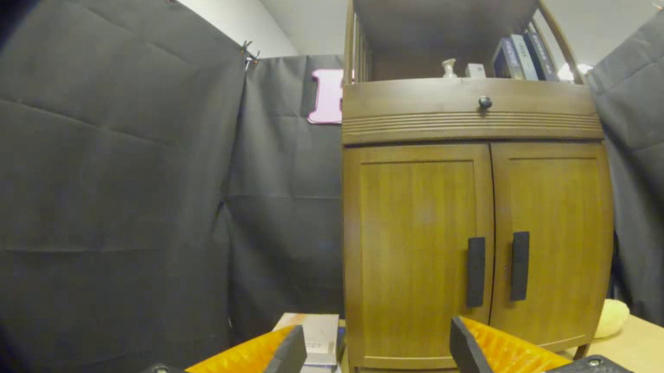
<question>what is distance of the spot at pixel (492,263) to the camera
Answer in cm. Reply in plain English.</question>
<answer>The camera is separated from the spot at pixel (492,263) by 42.5cm.</answer>
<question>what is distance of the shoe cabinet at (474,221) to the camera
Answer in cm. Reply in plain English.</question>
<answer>The camera is separated from the shoe cabinet at (474,221) by 45.6cm.</answer>
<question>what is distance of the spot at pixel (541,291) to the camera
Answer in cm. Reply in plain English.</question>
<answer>The camera is separated from the spot at pixel (541,291) by 36.4cm.</answer>
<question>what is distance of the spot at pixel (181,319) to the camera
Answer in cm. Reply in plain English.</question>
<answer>The camera is separated from the spot at pixel (181,319) by 90.8cm.</answer>
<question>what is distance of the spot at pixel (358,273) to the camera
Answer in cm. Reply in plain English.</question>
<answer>The camera is separated from the spot at pixel (358,273) by 52.0cm.</answer>
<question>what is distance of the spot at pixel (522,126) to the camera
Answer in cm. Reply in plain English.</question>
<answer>The camera is separated from the spot at pixel (522,126) by 42.6cm.</answer>
